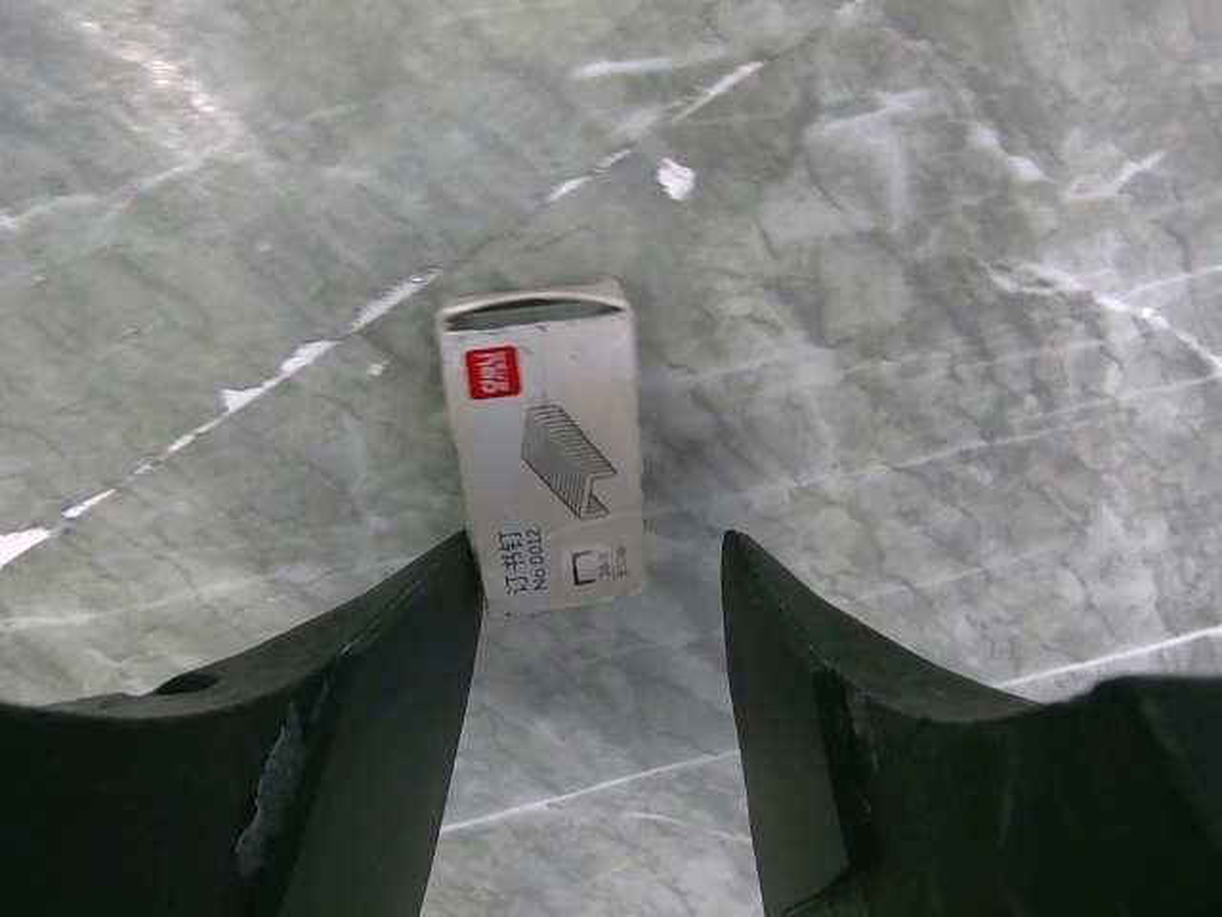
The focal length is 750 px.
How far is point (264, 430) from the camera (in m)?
0.134
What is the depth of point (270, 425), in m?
0.134
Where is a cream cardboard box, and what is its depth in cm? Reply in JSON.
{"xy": [537, 362], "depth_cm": 12.0}
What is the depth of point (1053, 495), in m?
0.173
